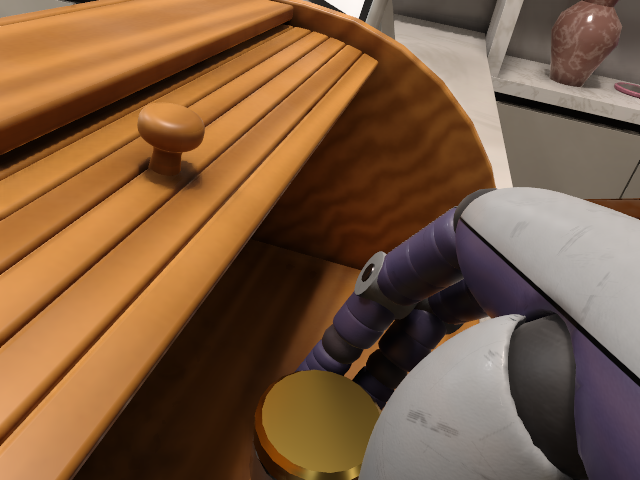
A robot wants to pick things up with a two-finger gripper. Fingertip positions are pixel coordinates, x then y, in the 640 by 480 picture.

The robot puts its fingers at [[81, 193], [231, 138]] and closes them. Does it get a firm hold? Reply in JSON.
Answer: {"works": true}

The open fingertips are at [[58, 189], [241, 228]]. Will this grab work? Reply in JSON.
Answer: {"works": false, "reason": "misses"}

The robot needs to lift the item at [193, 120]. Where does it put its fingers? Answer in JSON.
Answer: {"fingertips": [[82, 139], [240, 176]]}

